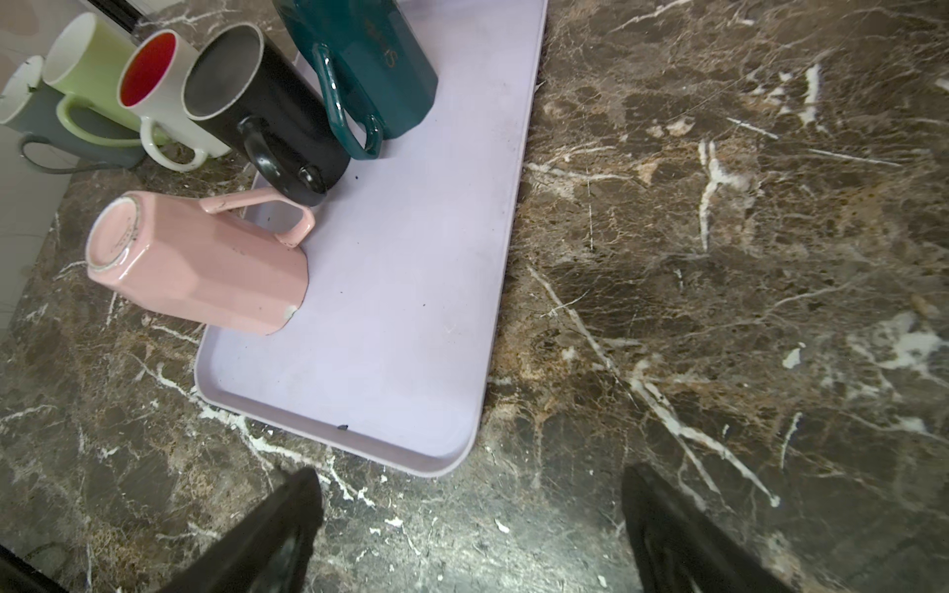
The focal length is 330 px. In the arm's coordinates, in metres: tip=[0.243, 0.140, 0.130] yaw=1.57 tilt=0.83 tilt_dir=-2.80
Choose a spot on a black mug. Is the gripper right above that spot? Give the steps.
Black mug: pixel (248, 97)
Spot straight below the gripper: (538, 440)
Offset right in the image ≈ -0.166 m
Offset up in the image ≈ 0.206 m
Image right, in the arm's axes = (cos(yaw), sin(yaw)) = (cos(1.57), sin(1.57)) = (0.001, 1.000)
Image up, in the arm's axes = (-sin(yaw), cos(yaw)) = (-1.000, 0.001)
Move = offset right × image right + offset up × image up = -0.166 × (0.001, 1.000) + 0.206 × (-1.000, 0.001) = (-0.206, -0.166) m
Goal = tip + move = (0.243, 0.140) + (-0.206, -0.166) = (0.037, -0.026) m
Length of the move = √((-0.206)² + (-0.166)²) = 0.265 m
Lined up (within 0.02 m)? 0.265 ≥ 0.02, so no
